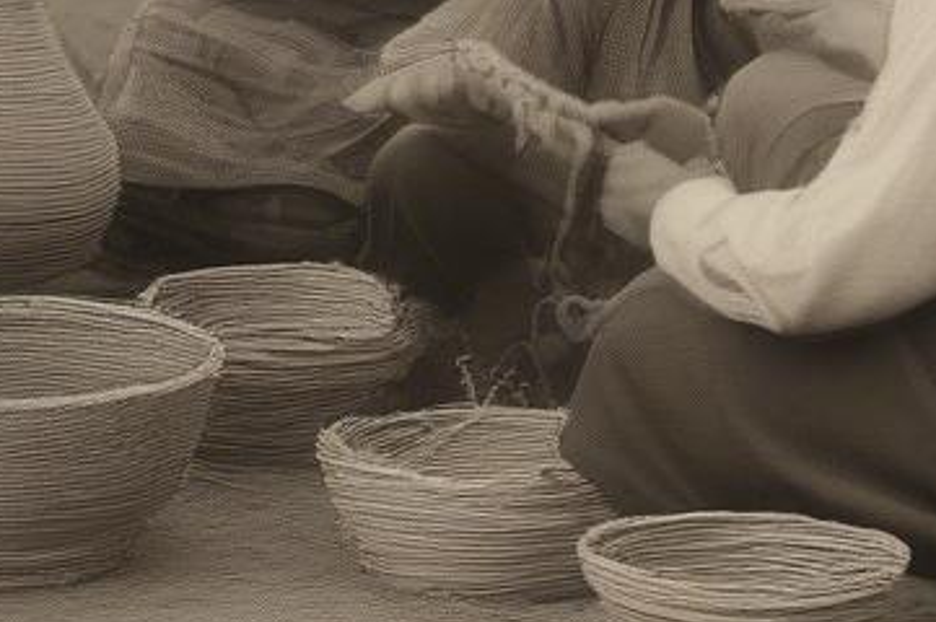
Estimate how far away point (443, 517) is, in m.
4.13
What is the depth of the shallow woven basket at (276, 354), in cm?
482.4
